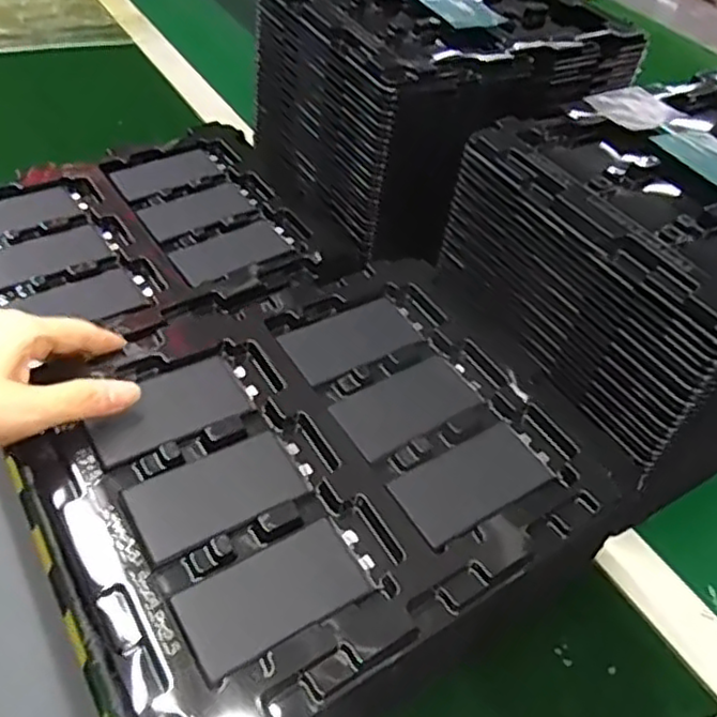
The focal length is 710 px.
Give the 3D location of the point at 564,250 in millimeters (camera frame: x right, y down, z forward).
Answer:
(124, -65, 430)

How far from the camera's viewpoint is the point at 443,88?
1.731 feet

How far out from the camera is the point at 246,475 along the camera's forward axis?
365 mm

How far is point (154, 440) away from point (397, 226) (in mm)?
423

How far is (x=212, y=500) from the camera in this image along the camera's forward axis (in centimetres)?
35.3

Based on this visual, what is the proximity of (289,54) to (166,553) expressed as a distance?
44.5 cm

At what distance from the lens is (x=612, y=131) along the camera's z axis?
49.0cm

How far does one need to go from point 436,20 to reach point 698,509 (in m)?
0.430

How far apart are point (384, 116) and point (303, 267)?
4.96 inches

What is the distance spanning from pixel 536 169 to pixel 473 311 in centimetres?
11.7

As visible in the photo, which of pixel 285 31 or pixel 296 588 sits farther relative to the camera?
pixel 285 31

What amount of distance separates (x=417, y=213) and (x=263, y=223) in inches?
8.03

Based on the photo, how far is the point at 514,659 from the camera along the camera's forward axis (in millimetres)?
425

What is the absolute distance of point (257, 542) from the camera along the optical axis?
34.4 centimetres

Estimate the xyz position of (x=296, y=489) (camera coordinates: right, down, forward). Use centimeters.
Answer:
(-3.2, 6.7, 36.5)

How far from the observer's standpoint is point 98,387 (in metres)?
0.354

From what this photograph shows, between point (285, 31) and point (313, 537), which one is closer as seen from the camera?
point (313, 537)

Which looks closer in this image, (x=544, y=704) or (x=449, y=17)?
(x=544, y=704)

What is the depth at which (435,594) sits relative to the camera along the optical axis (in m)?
0.336

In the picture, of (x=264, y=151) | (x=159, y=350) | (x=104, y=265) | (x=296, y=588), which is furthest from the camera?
(x=264, y=151)

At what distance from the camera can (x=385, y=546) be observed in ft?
1.147

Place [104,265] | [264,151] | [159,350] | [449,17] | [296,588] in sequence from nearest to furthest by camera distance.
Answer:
[296,588] → [159,350] → [104,265] → [449,17] → [264,151]

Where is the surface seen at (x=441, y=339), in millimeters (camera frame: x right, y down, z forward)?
(52, -12, 448)
